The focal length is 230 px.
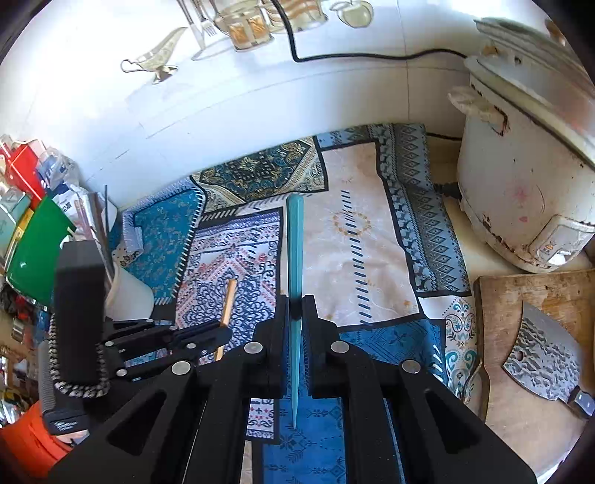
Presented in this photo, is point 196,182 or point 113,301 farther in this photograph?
point 196,182

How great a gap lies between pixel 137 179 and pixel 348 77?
46.5 cm

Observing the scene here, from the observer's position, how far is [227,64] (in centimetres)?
23.6

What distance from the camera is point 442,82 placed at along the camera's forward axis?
21.6 centimetres

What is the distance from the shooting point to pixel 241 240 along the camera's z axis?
1.155 ft

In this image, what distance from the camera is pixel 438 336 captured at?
0.654ft

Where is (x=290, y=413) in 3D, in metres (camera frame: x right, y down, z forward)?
(0.000, 0.182, 0.202)

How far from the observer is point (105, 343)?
4.64 inches

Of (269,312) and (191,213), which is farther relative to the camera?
(191,213)

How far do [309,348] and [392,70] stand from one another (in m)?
0.343

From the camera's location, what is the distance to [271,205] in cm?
36.7

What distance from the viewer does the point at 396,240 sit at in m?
0.278

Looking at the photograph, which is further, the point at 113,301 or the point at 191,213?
the point at 191,213

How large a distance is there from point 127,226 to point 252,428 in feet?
1.597

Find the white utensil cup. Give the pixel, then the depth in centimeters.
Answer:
(128, 294), 28.4 centimeters

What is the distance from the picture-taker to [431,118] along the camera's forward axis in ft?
0.897

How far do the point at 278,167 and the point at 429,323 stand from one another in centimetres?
32.5

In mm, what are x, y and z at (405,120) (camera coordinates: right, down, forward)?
(180, -196, 288)

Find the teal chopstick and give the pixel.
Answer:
[296, 242]
